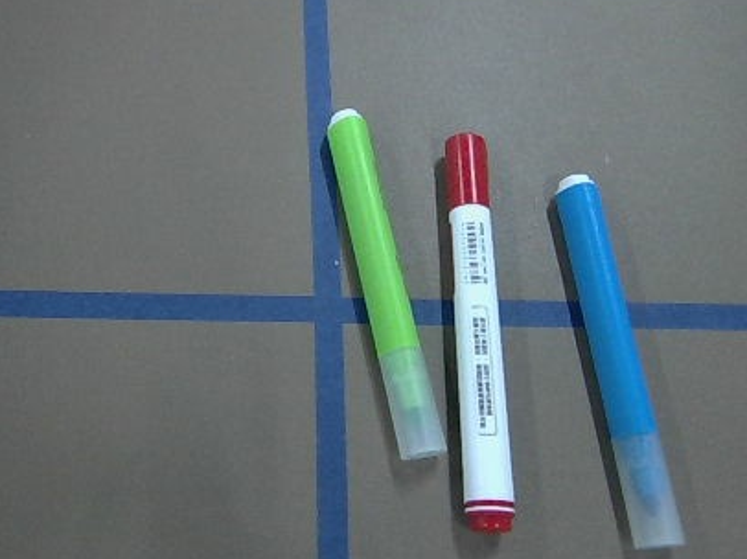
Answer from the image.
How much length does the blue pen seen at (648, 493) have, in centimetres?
13.0 cm.
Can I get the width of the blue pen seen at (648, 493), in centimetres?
1.4 cm.
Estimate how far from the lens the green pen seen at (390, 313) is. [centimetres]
29.3 cm.
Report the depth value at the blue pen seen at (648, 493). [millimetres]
272 mm.
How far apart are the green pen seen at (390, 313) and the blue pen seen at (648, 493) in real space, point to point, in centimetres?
9.9 cm.
